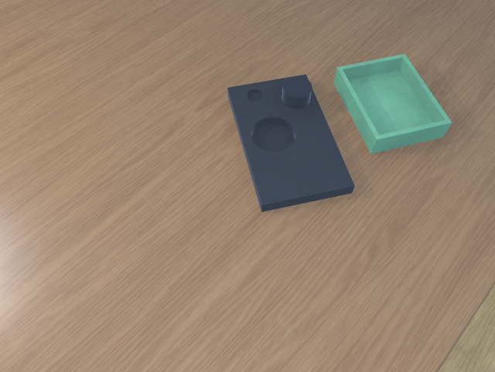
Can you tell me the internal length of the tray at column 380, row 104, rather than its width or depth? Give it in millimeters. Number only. 98
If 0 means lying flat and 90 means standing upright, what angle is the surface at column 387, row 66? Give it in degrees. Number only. 90
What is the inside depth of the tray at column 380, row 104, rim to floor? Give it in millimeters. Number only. 19
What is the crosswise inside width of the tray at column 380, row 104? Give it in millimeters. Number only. 74
